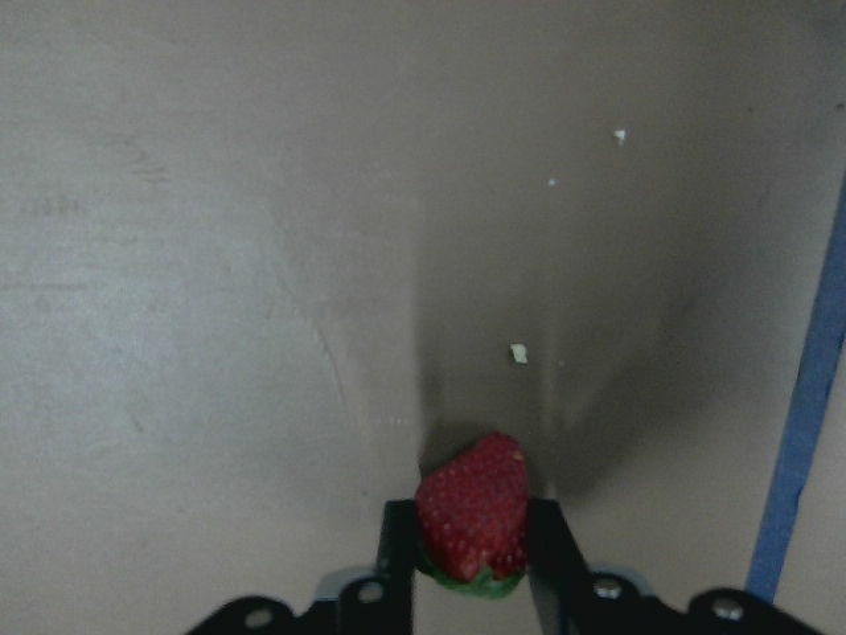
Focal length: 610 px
Prompt: Before the grasp: does the strawberry at (471, 502) fit within a 0.014 metres grip aperture?
A: No B: Yes
Response: A: No

